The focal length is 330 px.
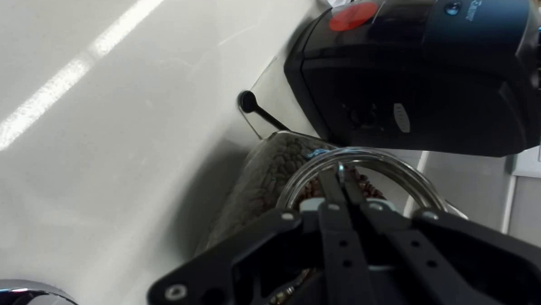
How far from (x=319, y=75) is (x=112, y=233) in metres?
0.237

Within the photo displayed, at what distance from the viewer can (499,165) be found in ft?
1.287

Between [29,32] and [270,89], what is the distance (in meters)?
0.210

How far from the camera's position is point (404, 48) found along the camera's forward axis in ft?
0.940

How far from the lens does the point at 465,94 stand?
0.277 metres

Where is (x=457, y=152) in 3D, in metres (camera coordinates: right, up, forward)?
(0.196, 0.000, 0.343)

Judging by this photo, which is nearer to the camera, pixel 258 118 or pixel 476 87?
pixel 476 87

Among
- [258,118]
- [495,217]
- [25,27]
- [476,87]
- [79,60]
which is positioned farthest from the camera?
[495,217]

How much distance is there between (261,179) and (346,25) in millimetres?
189

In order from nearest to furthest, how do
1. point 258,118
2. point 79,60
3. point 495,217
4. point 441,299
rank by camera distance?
point 441,299
point 79,60
point 258,118
point 495,217

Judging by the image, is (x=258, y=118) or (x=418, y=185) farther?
(x=258, y=118)

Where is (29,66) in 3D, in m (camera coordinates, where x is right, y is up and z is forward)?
(-0.140, 0.050, 0.196)

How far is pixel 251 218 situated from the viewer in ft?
0.754

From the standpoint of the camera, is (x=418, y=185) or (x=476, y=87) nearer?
(x=418, y=185)

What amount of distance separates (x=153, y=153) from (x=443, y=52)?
0.248 metres

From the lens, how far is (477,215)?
0.378 metres

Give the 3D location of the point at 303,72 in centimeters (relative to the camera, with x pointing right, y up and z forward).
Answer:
(3.6, 8.5, 35.1)

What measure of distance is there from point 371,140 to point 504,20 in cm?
16.9

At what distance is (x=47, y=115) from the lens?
205 millimetres

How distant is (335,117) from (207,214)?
0.588 ft

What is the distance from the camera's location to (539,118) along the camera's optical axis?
0.888 feet

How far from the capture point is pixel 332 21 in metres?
0.347

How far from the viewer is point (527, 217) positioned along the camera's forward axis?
1.160ft
